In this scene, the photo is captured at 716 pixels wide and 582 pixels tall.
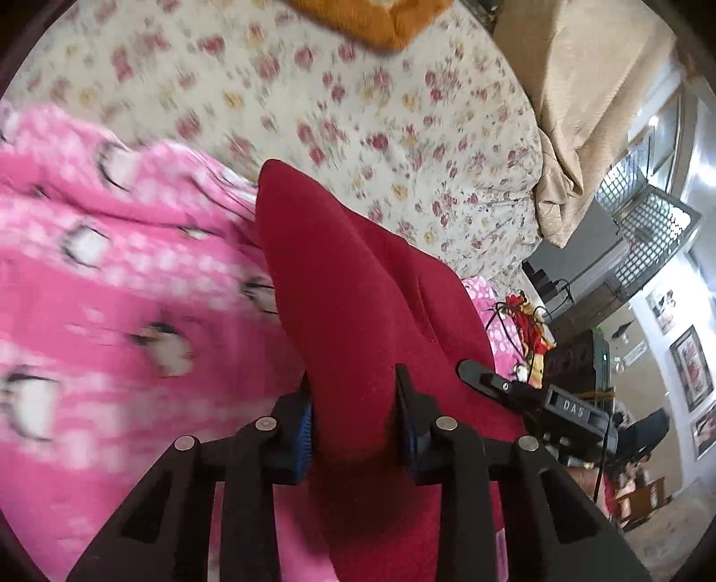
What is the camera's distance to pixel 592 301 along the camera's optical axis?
1.234 metres

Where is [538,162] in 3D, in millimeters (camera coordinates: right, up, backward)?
(436, 334, -500)

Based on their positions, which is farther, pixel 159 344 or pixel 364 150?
pixel 364 150

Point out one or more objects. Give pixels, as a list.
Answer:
- pink penguin blanket (112,313)

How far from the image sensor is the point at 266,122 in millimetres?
242

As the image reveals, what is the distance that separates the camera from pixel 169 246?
0.208m

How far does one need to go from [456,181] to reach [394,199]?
6.53 inches

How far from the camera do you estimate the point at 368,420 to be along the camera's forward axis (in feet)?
0.309

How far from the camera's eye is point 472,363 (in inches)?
7.85

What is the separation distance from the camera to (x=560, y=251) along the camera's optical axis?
83.6cm

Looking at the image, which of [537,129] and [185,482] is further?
[537,129]

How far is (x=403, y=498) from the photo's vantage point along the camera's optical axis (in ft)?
0.275

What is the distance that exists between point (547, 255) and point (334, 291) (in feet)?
3.406

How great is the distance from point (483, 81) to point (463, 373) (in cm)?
47.2

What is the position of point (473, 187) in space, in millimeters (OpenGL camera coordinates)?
(227, 223, -480)

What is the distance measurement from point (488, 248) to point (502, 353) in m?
0.233

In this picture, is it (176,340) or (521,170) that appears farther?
(521,170)

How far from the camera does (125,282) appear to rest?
0.530 ft
